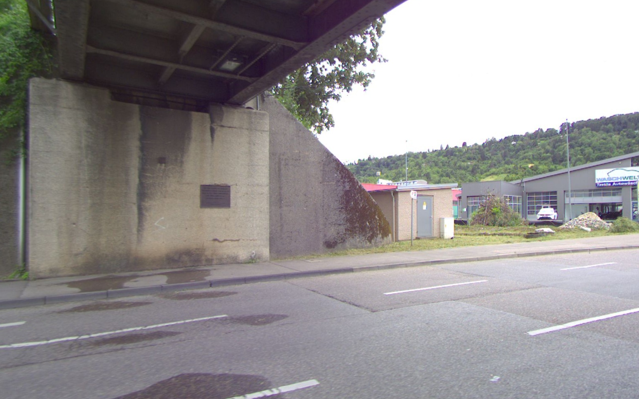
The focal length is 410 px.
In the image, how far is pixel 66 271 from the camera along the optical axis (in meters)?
9.20

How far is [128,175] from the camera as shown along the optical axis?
1028cm

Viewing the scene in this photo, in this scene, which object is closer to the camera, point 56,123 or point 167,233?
point 56,123

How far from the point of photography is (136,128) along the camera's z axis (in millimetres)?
10388

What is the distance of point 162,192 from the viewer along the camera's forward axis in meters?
10.7

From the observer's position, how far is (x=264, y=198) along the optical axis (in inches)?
480

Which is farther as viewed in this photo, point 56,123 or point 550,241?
point 550,241

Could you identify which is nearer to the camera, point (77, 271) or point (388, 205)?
point (77, 271)

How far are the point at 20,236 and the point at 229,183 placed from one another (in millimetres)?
5000

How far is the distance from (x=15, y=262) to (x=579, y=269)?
1355 cm

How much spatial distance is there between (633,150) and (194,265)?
198 ft

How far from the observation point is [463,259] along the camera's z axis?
12413 mm

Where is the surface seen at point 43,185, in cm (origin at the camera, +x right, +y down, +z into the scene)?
(-626, -29, 938)

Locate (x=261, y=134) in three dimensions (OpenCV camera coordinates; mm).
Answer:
(-1729, -1861, 12146)

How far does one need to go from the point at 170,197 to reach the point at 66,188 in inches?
91.1

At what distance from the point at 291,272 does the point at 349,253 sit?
10.9 ft

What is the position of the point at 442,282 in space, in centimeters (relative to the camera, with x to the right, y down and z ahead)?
(253, 164, 825)

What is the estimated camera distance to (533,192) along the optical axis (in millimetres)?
65552

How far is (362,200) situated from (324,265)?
5405mm

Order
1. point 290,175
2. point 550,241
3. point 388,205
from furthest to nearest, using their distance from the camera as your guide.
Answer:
1. point 388,205
2. point 550,241
3. point 290,175

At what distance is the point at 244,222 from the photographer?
1182cm

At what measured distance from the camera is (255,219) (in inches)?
474

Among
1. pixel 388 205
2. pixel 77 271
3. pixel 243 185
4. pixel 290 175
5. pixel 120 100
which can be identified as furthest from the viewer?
pixel 388 205
